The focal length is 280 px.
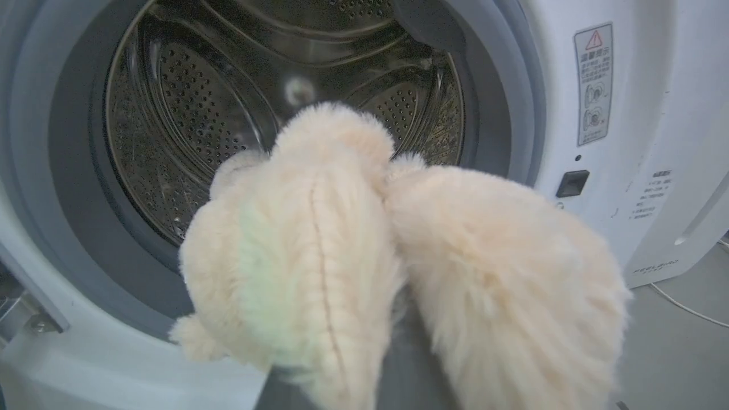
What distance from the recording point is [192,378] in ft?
0.899

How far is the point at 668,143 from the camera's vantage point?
0.194m

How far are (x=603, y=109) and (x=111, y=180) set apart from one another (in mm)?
370

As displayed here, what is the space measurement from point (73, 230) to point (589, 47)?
13.41 inches

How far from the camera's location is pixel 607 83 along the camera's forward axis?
0.182 metres

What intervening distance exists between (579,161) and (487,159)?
68 millimetres

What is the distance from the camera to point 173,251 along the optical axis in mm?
272

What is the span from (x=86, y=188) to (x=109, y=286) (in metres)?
0.072

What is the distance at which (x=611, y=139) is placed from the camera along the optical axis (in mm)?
205

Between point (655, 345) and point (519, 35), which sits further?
point (655, 345)

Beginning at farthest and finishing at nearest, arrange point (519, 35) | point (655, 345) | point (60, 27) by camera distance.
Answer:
point (655, 345) > point (519, 35) > point (60, 27)

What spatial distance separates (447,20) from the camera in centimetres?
17.1

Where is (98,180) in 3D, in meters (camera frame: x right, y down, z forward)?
(-0.189, -0.012, 0.198)

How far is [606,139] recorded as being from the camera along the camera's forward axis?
0.676 ft

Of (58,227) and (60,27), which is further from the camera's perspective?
(58,227)

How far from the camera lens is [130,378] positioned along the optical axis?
24.7 cm

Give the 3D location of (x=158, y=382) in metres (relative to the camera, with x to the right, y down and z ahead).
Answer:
(-0.192, 0.177, 0.260)
